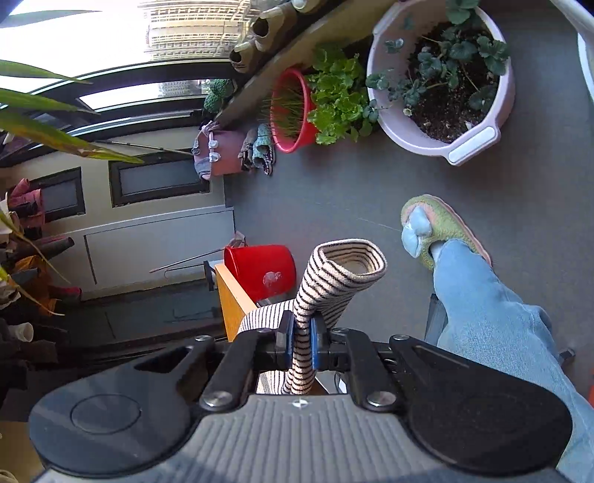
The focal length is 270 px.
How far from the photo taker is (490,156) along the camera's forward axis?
0.466 meters

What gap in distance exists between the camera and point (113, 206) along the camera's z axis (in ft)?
6.926

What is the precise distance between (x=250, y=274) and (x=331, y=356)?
1.277 meters

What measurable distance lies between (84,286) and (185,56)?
92.13 inches

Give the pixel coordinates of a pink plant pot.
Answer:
(441,74)

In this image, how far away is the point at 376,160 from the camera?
79.1cm

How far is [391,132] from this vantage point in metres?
0.527

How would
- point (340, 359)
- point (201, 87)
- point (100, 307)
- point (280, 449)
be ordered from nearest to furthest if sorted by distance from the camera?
point (280, 449) → point (340, 359) → point (201, 87) → point (100, 307)

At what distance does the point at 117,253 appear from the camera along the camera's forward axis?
7.234 feet

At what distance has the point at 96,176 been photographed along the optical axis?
6.415ft

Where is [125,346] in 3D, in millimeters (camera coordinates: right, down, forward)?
(-1228, 661, 1589)

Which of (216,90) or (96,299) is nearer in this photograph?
(216,90)

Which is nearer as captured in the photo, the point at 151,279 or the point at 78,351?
the point at 78,351

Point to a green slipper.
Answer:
[441,226]

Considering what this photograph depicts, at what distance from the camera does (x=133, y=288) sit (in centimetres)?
235.3

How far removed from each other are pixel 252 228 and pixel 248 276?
788 mm

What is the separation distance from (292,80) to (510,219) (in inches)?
33.53

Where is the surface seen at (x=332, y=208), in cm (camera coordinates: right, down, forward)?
(12.3, -17.0, 106.2)

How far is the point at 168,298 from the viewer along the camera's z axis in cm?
245.5
